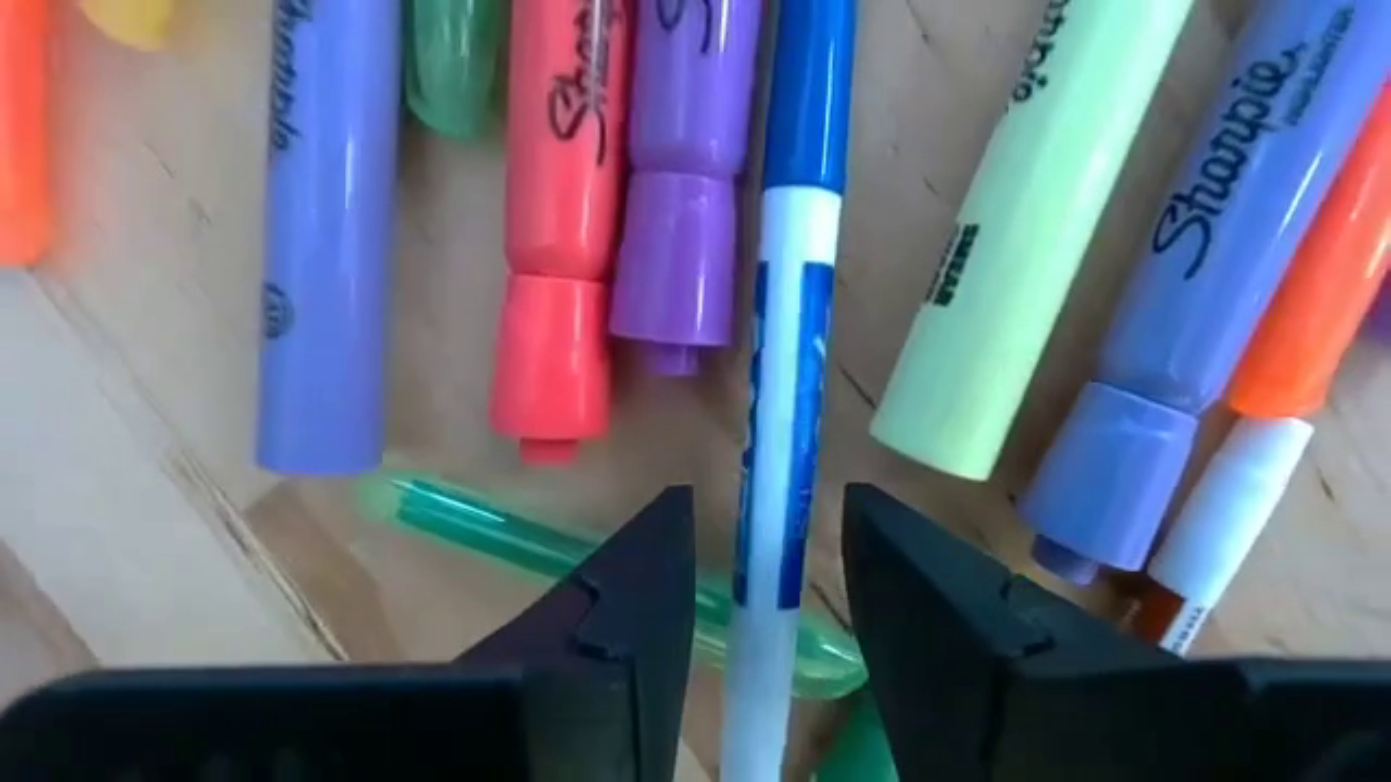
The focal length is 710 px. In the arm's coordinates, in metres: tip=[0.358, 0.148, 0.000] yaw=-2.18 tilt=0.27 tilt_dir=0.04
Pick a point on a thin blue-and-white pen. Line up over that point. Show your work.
Thin blue-and-white pen: at (777, 326)
Going straight down, the gripper lands at: (776, 511)
Gap right in the picture ≈ 0.000 m
Gap up in the picture ≈ 0.029 m
Picture right, in the arm's axes = (cos(yaw), sin(yaw)) = (cos(-2.18), sin(-2.18)) = (-0.572, -0.820)
Picture up, in the arm's axes = (-sin(yaw), cos(yaw)) = (0.820, -0.572)
Move = gap right × picture right + gap up × picture up = 0.000 × (-0.572, -0.820) + 0.029 × (0.820, -0.572) = (0.024, -0.017) m
Target = tip + move = (0.358, 0.148) + (0.024, -0.017) = (0.382, 0.131) m
Length of the move = √(0.024² + (-0.017)²) = 0.029 m
Lined up before the move (within 0.02 m)? 0.029 ≥ 0.02, so no
